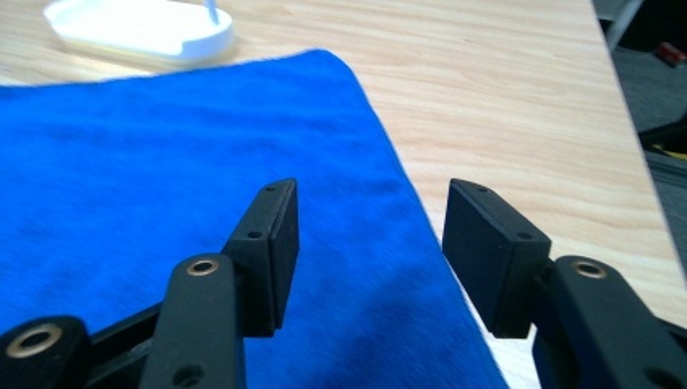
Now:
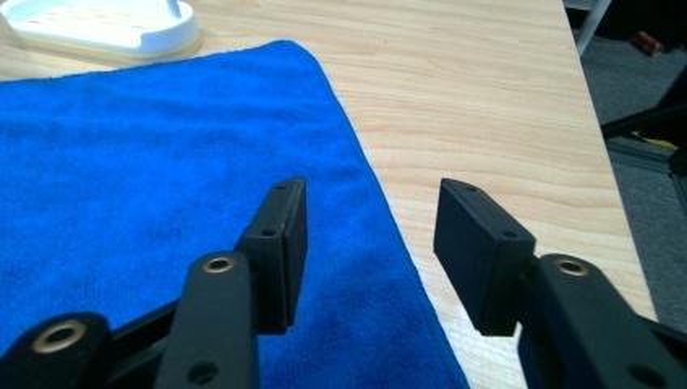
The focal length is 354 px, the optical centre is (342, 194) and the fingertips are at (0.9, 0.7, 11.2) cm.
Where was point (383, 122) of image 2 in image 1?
[420, 135]
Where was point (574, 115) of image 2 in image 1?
[612, 133]
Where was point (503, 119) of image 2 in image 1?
[540, 134]
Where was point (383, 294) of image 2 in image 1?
[427, 309]
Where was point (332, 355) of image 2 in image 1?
[380, 370]
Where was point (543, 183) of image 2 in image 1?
[584, 202]
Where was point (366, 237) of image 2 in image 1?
[409, 251]
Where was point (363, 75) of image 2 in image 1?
[398, 86]
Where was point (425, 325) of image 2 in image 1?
[471, 343]
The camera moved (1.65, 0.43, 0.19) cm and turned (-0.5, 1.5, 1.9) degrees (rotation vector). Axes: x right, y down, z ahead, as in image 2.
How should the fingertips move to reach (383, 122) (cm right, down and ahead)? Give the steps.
Same point in image 1: (420, 135)
Lens distortion: small
Corrected for the turn = (420, 135) rotated by (0.5, -1.5, -1.9) degrees = (408, 130)
Disparity in x = 408 - 383 = 25 px
Pixels from centre = 408 - 342 = 66 px
Depth = (focal length * move right - pixels from centre * move ahead) / disparity = (354 * 1.65 - 66 * 0.19) / 25 = (584.1 - 12.54) / 25 = 571.56 / 25 = 22.9 cm
Right of the camera = (x - centre x) * depth / focal length = (383 - 342) * 22.9 / 354 = 2.7 cm
Down from the camera = (y - centre y) * depth / focal length = (122 - 194) * 22.9 / 354 = -4.7 cm
From the fingertips = (right, down, depth) - fingertips = (2.7, -4.7, 22.9) - (0.9, 0.7, 11.2) = (1.8, -5.4, 11.7) cm
Would closing now pinch that exact spot? no
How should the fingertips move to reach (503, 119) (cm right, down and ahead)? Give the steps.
Same point in image 1: (540, 134)
Lens distortion: small
Corrected for the turn = (540, 134) rotated by (0.5, -1.5, -1.9) degrees = (526, 125)
Disparity in x = 526 - 503 = 23 px
Pixels from centre = 526 - 342 = 184 px
Depth = (focal length * move right - pixels from centre * move ahead) / disparity = (354 * 1.65 - 184 * 0.19) / 23 = (584.1 - 34.96) / 23 = 549.14 / 23 = 23.9 cm
Right of the camera = (x - centre x) * depth / focal length = (503 - 342) * 23.9 / 354 = 10.9 cm
Down from the camera = (y - centre y) * depth / focal length = (119 - 194) * 23.9 / 354 = -5.1 cm
From the fingertips = (right, down, depth) - fingertips = (10.9, -5.1, 23.9) - (0.9, 0.7, 11.2) = (10.0, -5.8, 12.7) cm
Would closing now pinch that exact spot? no
